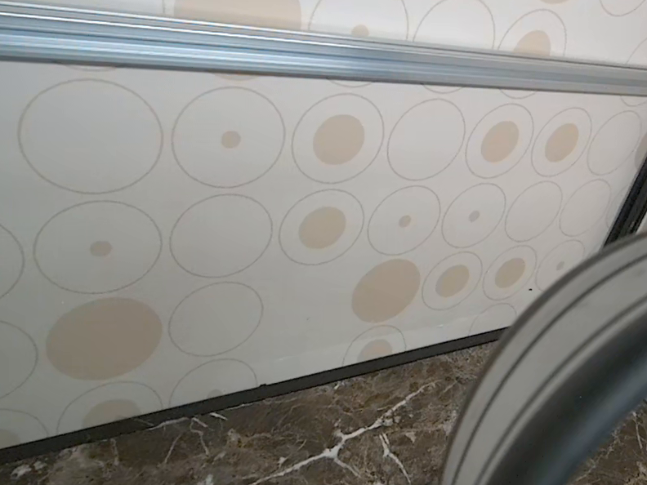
Of the two, the spot at pixel <487, 379> and the spot at pixel <18, 34>, the farther is the spot at pixel <18, 34>.
The camera sees the spot at pixel <291, 337> at a depth of 75.5 cm.
Seen from the camera, of the spot at pixel <26, 355> and the spot at pixel <248, 43> the further one is the spot at pixel <26, 355>.
Measured from the camera, the spot at pixel <16, 138> is 50.7 cm away.
